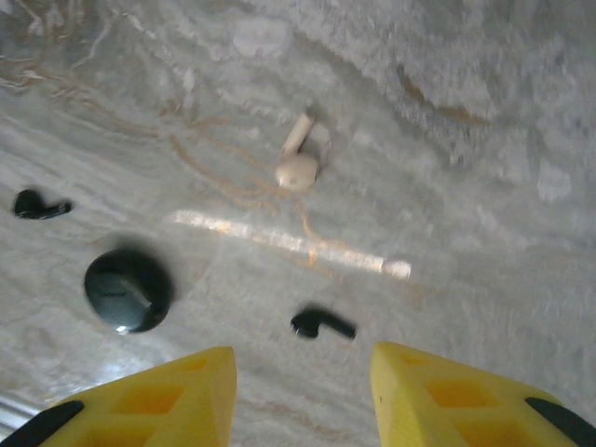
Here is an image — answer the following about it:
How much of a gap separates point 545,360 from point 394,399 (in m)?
0.132

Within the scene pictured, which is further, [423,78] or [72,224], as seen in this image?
[72,224]

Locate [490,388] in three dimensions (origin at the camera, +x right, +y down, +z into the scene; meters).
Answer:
(0.035, 0.030, 0.066)

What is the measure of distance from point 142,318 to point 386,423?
15.5 centimetres

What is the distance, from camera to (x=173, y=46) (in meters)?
0.153

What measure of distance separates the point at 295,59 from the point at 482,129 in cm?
7.6

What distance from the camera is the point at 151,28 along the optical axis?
0.152m

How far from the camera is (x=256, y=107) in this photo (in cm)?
15.3

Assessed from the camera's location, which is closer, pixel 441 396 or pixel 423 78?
pixel 441 396

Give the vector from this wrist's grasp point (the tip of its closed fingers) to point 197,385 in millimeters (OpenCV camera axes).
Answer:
(-21, -4, -23)

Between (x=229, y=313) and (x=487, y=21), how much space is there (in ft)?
0.576

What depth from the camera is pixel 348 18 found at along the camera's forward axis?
0.132 metres

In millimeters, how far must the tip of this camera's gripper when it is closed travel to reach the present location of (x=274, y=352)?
118

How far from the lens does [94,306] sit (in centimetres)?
19.9

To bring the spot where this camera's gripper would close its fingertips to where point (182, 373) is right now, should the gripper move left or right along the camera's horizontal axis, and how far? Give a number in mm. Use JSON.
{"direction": "left", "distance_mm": 25}

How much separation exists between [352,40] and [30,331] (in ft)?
0.944

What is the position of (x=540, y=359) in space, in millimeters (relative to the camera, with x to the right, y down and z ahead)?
(110, 62, 164)

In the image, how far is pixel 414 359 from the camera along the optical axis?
7.9cm

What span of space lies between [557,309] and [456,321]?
4.1 centimetres

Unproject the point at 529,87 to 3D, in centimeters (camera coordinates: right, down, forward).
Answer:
(8.0, -4.8, 12.5)

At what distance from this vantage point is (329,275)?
0.176 m

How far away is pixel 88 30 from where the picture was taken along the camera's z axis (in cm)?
16.0

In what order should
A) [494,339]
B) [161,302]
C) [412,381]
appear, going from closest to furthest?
[412,381], [494,339], [161,302]

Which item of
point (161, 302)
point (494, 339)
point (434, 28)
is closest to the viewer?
point (434, 28)

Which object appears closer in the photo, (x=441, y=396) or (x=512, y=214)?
(x=441, y=396)

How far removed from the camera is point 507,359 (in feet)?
0.552

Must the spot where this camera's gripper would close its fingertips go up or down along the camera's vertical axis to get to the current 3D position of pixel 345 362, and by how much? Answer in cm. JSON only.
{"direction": "down", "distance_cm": 3.9}
